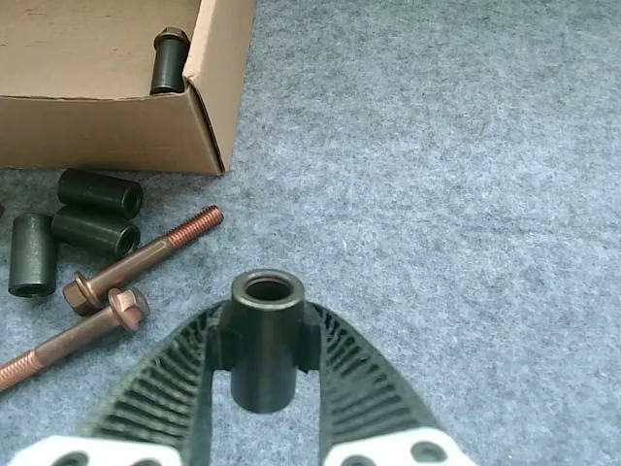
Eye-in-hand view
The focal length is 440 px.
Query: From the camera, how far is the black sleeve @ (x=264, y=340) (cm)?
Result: 11.0 centimeters.
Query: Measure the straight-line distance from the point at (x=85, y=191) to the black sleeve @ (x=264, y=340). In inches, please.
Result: 5.4 inches.
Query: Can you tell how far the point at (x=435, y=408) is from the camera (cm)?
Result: 17.4 centimeters.
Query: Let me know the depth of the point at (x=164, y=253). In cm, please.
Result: 19.8 centimeters.
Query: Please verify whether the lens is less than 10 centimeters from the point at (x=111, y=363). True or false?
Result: False.
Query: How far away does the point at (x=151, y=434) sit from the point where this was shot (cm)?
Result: 7.9 centimeters.
